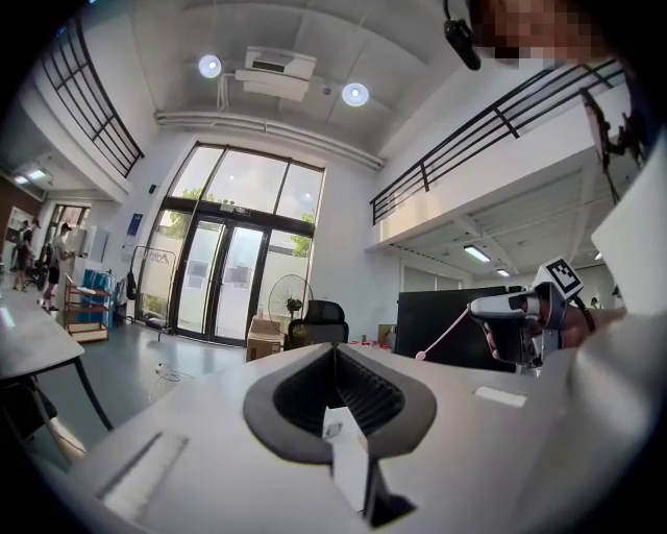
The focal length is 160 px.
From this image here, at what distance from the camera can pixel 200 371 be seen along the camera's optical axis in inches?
54.81

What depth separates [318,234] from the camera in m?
3.273

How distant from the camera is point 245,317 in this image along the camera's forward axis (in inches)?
106.42

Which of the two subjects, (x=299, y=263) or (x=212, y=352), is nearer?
(x=212, y=352)

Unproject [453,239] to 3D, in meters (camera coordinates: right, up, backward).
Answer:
(2.684, 0.599, -2.936)

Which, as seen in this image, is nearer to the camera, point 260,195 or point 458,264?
point 260,195

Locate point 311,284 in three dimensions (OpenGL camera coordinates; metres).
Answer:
(-0.408, -0.347, -3.052)

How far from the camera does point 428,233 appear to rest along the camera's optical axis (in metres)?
2.912

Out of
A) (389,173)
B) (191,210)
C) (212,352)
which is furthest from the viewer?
(389,173)

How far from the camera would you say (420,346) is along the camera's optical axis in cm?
41.5

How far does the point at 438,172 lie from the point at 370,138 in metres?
2.987

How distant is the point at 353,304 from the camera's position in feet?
10.784

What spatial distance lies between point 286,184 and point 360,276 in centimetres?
277.5

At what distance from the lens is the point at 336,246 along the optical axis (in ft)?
11.014

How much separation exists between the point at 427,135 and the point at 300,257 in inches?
146.60

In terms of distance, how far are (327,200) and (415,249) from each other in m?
2.592

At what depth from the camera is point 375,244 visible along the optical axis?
3206 mm
